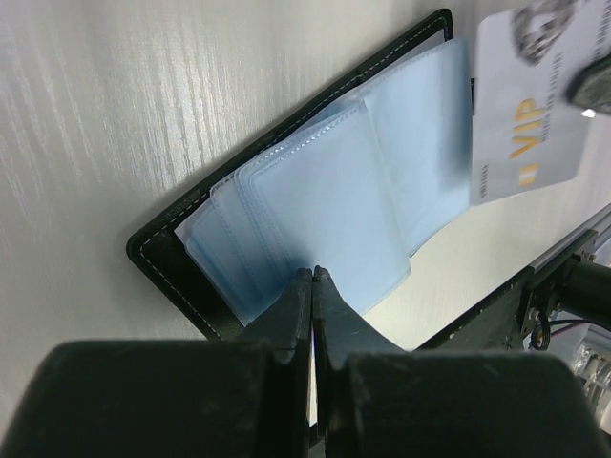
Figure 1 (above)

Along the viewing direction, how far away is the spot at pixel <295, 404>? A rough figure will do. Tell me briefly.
Looks like 54 mm.
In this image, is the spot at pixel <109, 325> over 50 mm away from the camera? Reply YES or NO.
YES.
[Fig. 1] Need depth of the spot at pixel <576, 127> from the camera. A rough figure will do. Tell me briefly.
About 164 mm.
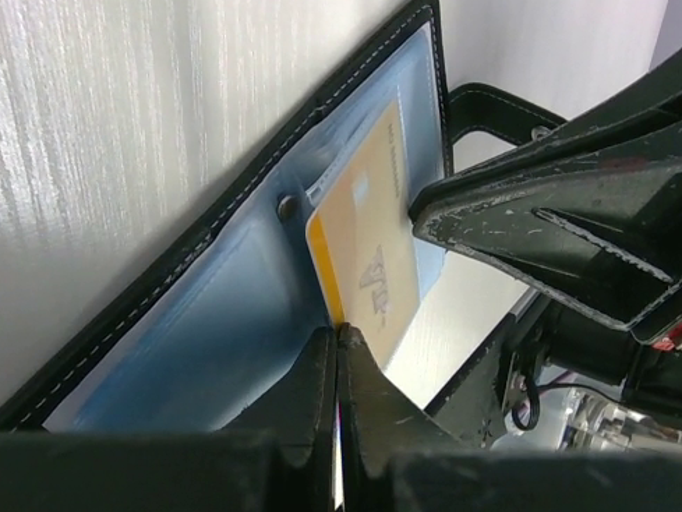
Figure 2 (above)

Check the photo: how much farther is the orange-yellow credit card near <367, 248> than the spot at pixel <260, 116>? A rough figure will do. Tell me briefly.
35 mm farther.
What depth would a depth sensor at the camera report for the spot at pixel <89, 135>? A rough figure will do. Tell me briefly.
89 mm or so.
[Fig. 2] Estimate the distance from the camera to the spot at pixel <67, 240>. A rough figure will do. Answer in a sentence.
The depth is 91 mm.
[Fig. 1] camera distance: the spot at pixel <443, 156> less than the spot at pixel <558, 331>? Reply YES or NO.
YES.
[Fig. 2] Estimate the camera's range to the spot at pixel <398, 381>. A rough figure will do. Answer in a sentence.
It's 234 mm away.
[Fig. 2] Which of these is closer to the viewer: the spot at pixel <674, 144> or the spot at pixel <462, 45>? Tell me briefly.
The spot at pixel <674, 144>.
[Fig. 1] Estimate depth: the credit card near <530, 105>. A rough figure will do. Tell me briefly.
Roughly 156 mm from the viewpoint.
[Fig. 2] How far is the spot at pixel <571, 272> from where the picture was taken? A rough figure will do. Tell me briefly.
Roughly 183 mm.
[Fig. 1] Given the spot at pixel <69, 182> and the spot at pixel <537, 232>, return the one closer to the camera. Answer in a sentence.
The spot at pixel <69, 182> is closest.
